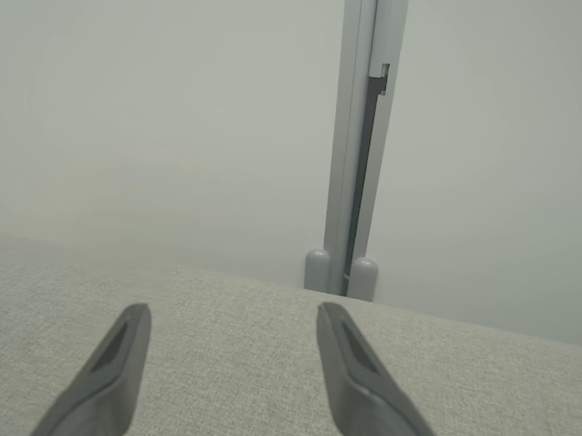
Prompt: Can you see whether pixel [540, 112] or pixel [236, 160] is farther from the camera?
Response: pixel [236, 160]

Prompt: What's the z-distance of pixel [236, 130] from the camera in cm? A rough figure will do. Write numbers in words.
Response: sixty-four centimetres

Prompt: distance pixel [387, 208] and the metal post seen at [353, 124]
Measure in cm. A rough figure will do. Write numbers in words.
Response: twelve centimetres

Prompt: Camera distance of the metal post seen at [353, 124] in cm? A rough figure will do. Write numbers in words.
Response: fifty-nine centimetres

Prompt: Pixel [213, 110] further away than pixel [45, 333]? True or false?
Response: true

Prompt: Estimate the camera's range to pixel [387, 208]. Measure in cm. A rough figure will do. Write numbers in words.
Response: sixty-one centimetres

Prompt: What distance is pixel [285, 222] from the camera at in cm? A rough figure will do. Write numbers in words.
Response: sixty-seven centimetres

